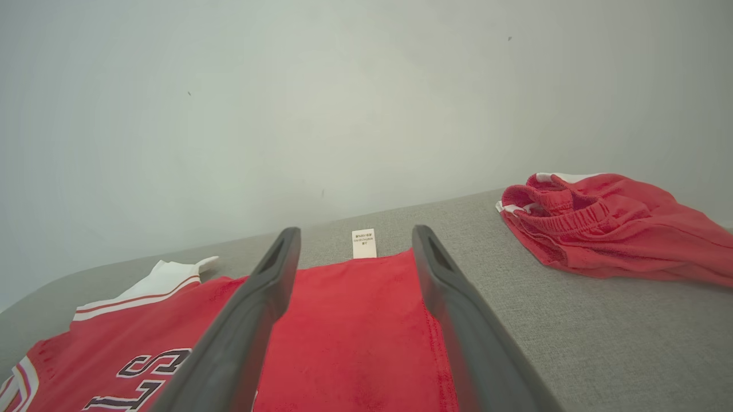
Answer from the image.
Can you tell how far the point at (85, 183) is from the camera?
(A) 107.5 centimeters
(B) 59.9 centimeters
B
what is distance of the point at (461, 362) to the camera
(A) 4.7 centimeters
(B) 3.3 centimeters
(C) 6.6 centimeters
C
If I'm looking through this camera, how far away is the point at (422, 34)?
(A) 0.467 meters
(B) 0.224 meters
A
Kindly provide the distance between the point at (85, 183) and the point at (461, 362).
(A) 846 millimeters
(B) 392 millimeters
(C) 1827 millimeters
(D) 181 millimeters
A
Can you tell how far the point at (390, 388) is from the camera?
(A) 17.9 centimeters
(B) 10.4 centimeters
A
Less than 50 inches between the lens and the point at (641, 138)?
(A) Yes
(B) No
A
